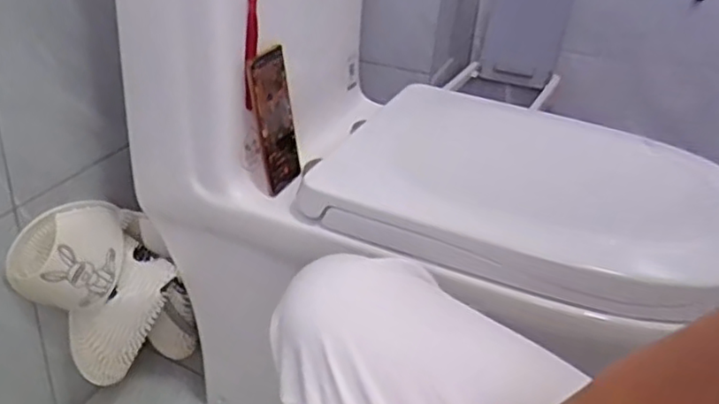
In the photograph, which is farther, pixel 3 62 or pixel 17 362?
pixel 17 362

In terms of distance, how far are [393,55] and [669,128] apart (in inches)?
24.11

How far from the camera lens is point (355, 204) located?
2.281 ft

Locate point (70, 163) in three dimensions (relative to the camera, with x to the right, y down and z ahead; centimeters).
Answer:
(-37.2, -5.0, 79.5)

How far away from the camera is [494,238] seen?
0.67 m

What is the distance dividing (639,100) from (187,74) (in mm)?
1034

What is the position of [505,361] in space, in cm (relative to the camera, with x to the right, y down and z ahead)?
(9.9, 11.1, 49.1)

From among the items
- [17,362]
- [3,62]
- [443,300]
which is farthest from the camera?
[17,362]

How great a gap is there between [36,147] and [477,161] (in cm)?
56.7

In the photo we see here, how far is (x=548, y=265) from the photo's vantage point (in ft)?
2.13

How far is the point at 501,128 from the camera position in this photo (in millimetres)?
924

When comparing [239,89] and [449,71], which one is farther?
[449,71]

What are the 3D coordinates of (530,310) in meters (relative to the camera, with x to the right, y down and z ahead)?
(0.158, 0.103, 0.670)

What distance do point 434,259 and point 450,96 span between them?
13.33 inches

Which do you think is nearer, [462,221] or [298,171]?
[462,221]

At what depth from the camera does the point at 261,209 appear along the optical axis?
0.75m

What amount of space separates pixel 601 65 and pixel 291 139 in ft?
2.66

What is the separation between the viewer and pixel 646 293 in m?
0.64

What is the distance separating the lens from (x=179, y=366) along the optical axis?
41.13 inches

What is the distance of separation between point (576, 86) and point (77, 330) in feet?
3.49

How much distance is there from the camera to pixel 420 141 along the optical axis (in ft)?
3.05

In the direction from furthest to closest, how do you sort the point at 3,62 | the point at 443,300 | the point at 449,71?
the point at 449,71 → the point at 3,62 → the point at 443,300

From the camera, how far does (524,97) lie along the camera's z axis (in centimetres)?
142.4
